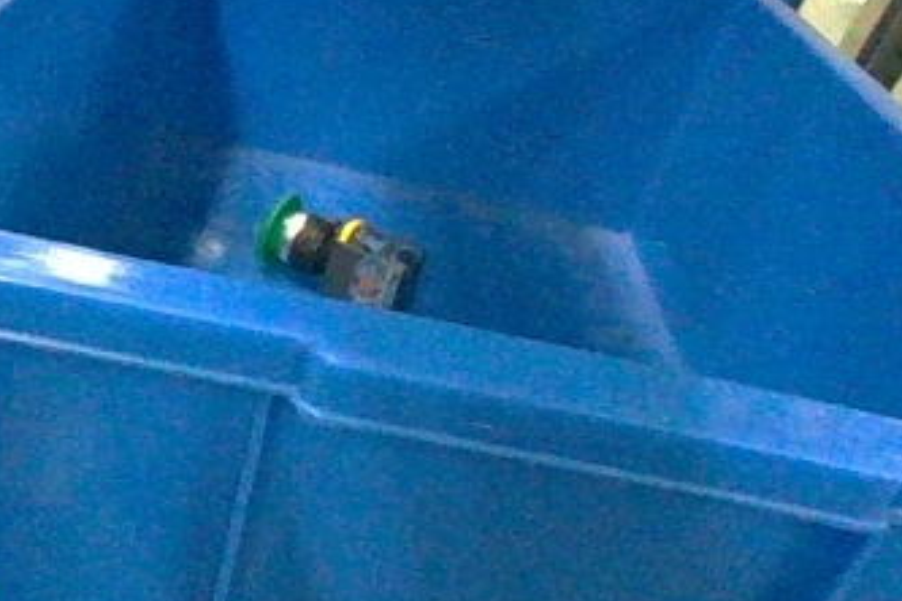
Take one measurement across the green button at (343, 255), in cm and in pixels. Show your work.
True size: about 7.9 cm
Opposite edges: (270, 219), (410, 289)
Apparent size = sqrt((410 - 270)^2 + (289 - 219)^2) = 157 px
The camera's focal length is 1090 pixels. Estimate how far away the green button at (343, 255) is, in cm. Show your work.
Depth = focal length * true size / apparent size = 1090 * 7.9 / 157 = 54.8 cm
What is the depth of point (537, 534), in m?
0.239
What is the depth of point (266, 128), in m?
0.686
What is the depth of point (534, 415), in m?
0.208
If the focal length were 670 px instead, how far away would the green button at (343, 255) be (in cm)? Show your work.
Depth = focal length * true size / apparent size = 670 * 7.9 / 157 = 33.7 cm
